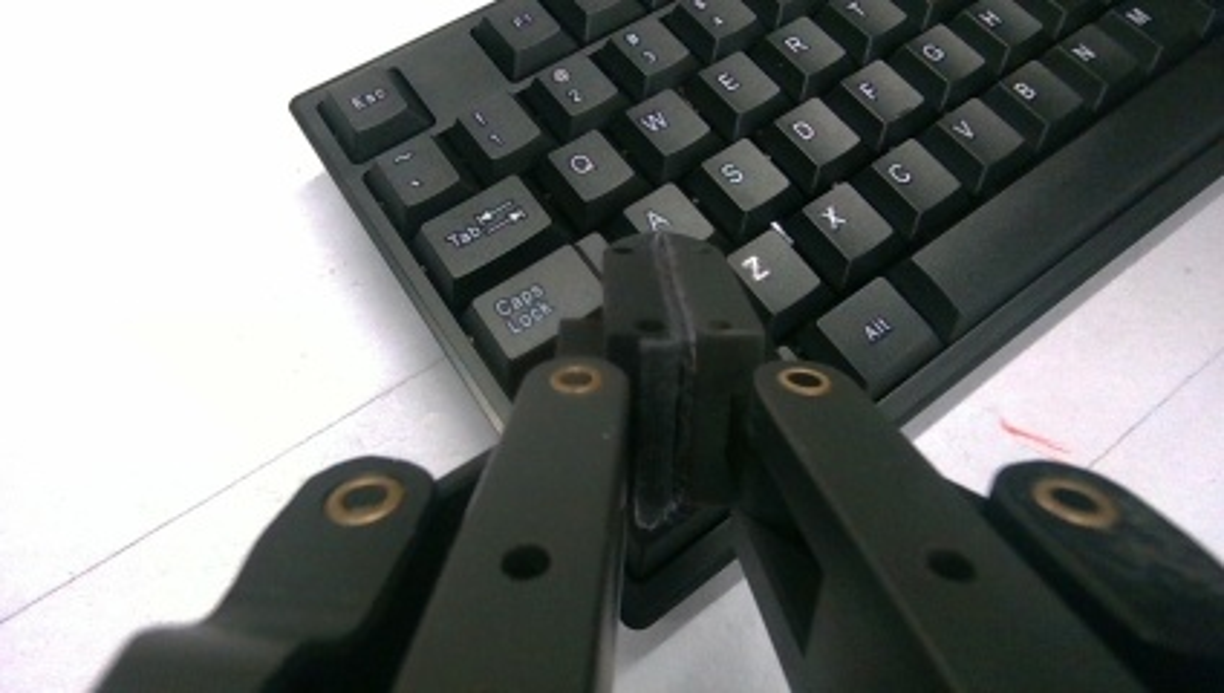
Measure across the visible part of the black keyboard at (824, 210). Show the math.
True span ≈ 16.6 cm
Edge pixels: (353, 210), (1173, 210)
Span in pixels = 1173 - 353 = 820 px
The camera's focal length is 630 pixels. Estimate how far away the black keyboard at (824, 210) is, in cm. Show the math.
Depth = focal length × true span / span in pixels = 630 × 16.6 / 820 = 12.8 cm
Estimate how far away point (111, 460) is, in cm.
12.0
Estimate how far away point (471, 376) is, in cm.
10.9
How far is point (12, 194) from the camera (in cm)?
14.4
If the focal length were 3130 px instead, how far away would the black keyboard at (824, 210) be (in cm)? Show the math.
Depth = focal length × true span / span in pixels = 3130 × 16.6 / 820 = 63.4 cm
